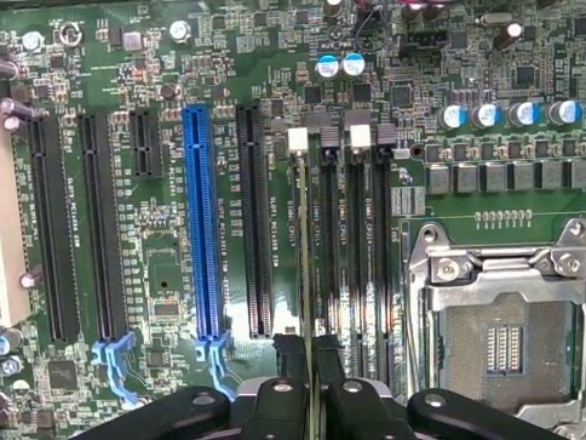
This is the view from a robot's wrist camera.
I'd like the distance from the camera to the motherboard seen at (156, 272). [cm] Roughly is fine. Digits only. 20
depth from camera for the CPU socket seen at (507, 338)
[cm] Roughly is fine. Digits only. 19
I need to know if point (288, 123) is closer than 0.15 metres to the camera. No.
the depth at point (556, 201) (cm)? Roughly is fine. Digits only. 18
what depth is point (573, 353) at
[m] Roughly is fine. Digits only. 0.19
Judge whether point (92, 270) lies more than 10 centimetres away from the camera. Yes.
